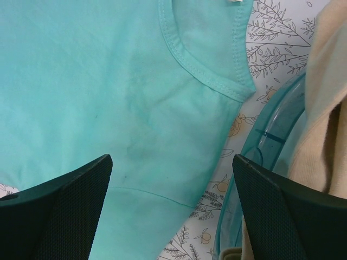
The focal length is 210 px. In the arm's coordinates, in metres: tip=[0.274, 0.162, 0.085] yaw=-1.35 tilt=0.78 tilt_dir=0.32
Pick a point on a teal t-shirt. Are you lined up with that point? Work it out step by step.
Teal t-shirt: at (108, 81)
Where the gripper would land if lowered straight down: (179, 143)
Error right in the image ≈ -0.074 m
Error up in the image ≈ 0.064 m
Image right, in the arm's axes = (cos(yaw), sin(yaw)) = (cos(-1.35), sin(-1.35)) = (0.219, -0.976)
Image up, in the arm's axes = (-sin(yaw), cos(yaw)) = (0.976, 0.219)
Move = error right × image right + error up × image up = -0.074 × (0.219, -0.976) + 0.064 × (0.976, 0.219) = (0.046, 0.086) m
New position = tip + move = (0.274, 0.162) + (0.046, 0.086) = (0.320, 0.248) m
Distance to move = √(0.046² + 0.086²) = 0.098 m
Lined up (within 0.02 m)? 0.098 ≥ 0.02, so no
